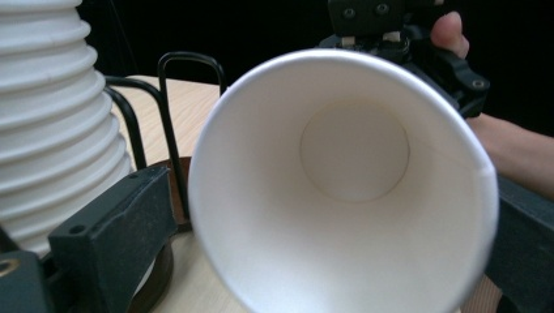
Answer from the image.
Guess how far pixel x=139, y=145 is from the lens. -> 17.0 cm
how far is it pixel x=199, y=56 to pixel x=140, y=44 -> 110.3 cm
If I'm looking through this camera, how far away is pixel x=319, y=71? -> 7.7 cm
